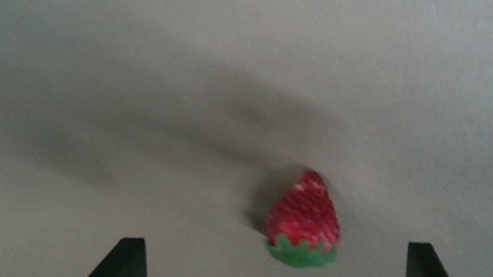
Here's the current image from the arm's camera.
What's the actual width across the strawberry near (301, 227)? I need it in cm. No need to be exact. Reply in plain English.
That'd be about 3 centimeters.

